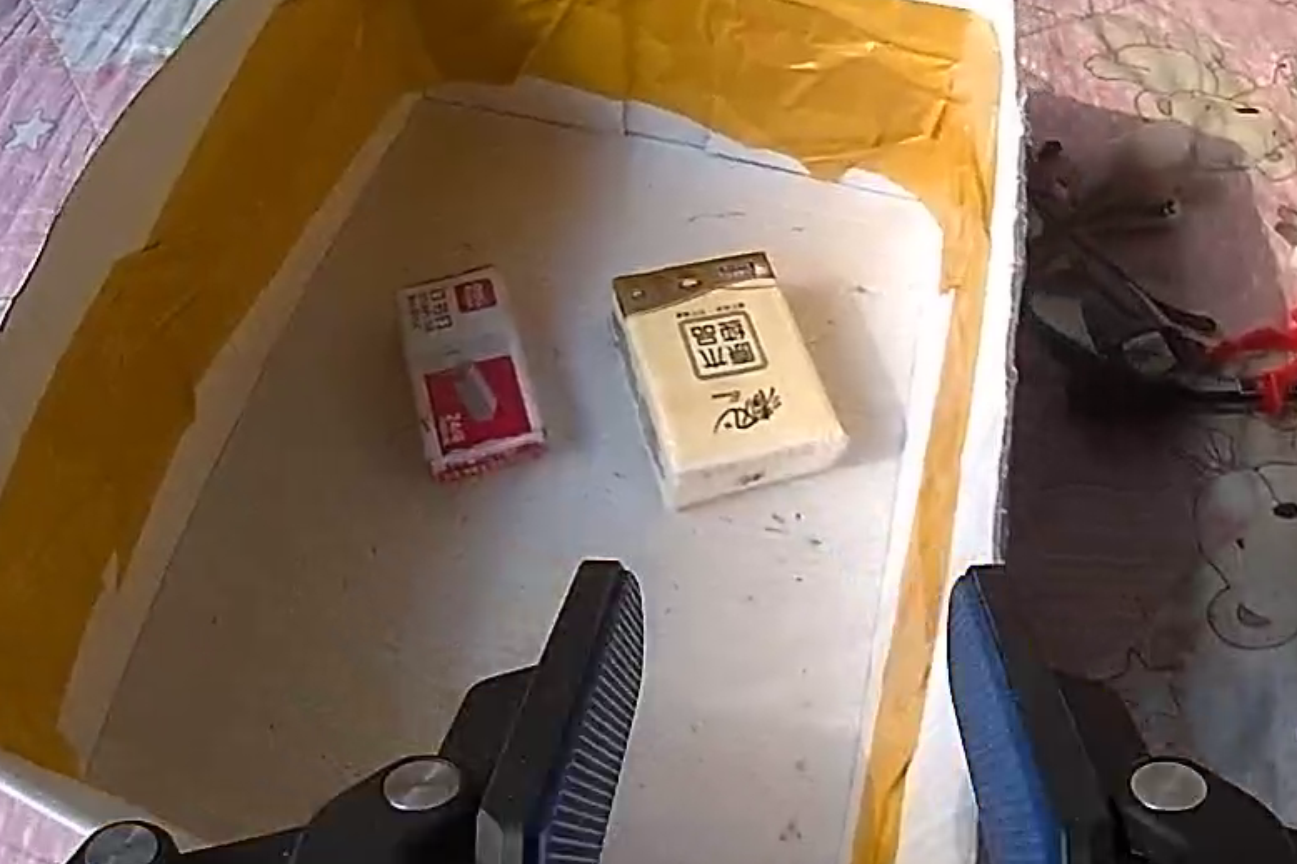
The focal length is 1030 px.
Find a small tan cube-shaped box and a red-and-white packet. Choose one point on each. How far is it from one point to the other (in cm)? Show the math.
Small tan cube-shaped box: at (722, 372), depth ≈ 31.3 cm
Red-and-white packet: at (462, 349), depth ≈ 31.8 cm
Difference across the image ≈ 8.5 cm
Depth difference = 31.8 - 31.3 = 0.5 cm
Total distance = sqrt(difference across the image^2 + depth difference^2) = sqrt(8.5^2 + 0.5^2) = 8.5 cm
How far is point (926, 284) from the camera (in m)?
0.38
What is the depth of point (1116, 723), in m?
0.09
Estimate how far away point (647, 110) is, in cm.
39.4
